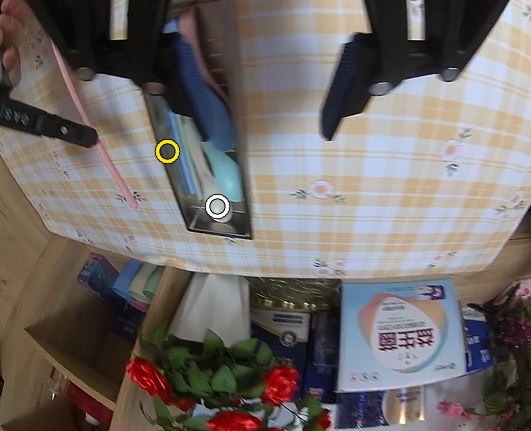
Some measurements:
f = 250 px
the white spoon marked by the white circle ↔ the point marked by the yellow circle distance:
10.3 centimeters
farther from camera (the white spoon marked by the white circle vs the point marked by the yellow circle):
The white spoon marked by the white circle
